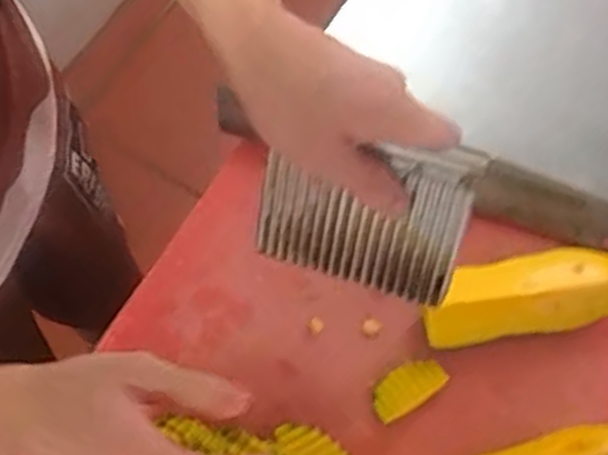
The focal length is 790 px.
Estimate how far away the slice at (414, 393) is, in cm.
53.4
